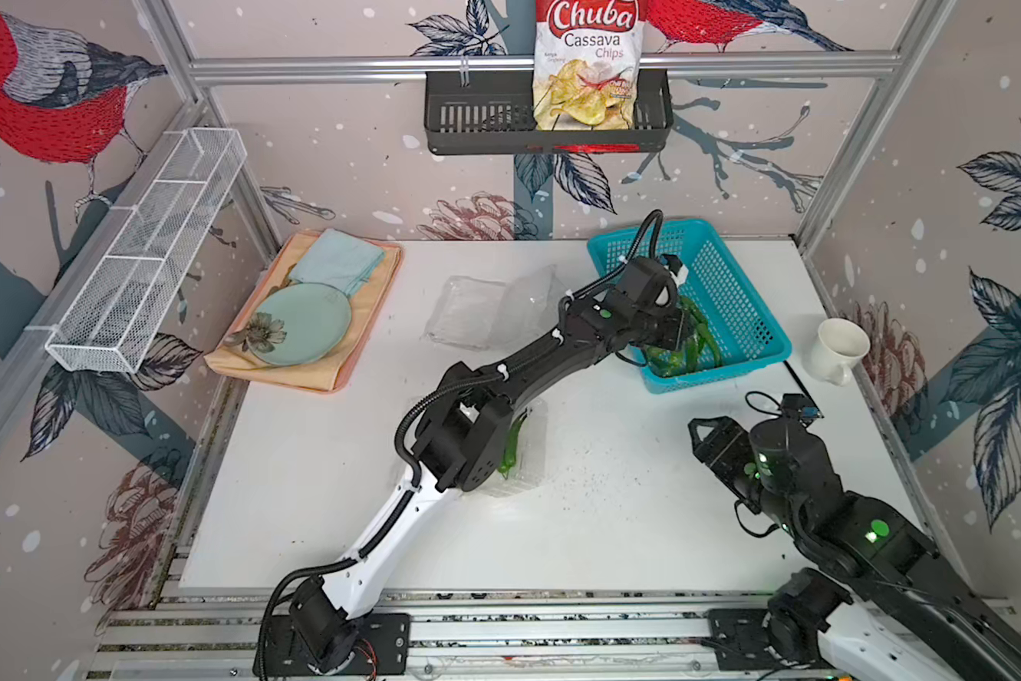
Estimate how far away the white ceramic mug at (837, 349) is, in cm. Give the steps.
True size ~ 11.1 cm
Opposite edges: (823, 377), (851, 321)
Size in the image = sqrt((851 - 823)**2 + (377 - 321)**2) = 63 px
Focal length ~ 560 px
Depth = focal length * true size / size in the image = 560 * 11.1 / 63 = 98.7 cm
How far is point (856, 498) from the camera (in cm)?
57.4
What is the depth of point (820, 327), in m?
0.96
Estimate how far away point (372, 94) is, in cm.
101.2
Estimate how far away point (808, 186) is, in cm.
116.8
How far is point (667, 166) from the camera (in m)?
1.14
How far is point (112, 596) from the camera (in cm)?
77.6
